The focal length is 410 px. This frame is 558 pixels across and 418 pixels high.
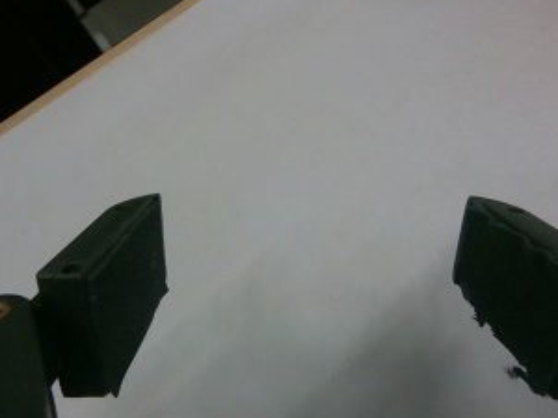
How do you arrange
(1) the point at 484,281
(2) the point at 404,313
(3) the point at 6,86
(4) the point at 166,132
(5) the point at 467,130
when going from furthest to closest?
(3) the point at 6,86 > (4) the point at 166,132 > (5) the point at 467,130 > (2) the point at 404,313 > (1) the point at 484,281

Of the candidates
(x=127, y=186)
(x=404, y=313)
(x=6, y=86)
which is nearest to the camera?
(x=404, y=313)

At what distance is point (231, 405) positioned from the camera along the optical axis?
13.5 cm

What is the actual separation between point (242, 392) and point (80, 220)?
151 millimetres

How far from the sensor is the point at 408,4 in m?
0.26

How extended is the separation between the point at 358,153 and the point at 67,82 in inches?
15.02

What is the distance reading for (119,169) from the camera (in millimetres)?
250

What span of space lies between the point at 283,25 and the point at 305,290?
0.22m

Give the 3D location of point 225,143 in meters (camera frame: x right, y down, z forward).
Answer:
(-0.030, -0.037, 0.229)

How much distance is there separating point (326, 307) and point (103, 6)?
171.7 cm

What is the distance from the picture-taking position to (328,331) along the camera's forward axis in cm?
14.0

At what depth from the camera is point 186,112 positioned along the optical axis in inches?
10.48

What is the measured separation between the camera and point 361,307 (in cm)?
14.1

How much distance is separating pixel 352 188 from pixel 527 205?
0.07m

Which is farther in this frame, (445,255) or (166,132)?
(166,132)

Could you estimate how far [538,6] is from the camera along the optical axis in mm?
210

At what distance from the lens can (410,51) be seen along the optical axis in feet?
0.73

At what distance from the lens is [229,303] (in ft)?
0.53

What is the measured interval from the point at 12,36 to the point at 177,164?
1.55m

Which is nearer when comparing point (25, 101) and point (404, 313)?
point (404, 313)

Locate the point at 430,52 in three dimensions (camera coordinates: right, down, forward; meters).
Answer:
(0.081, -0.084, 0.217)

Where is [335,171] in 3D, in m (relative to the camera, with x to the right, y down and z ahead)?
(0.026, -0.017, 0.186)
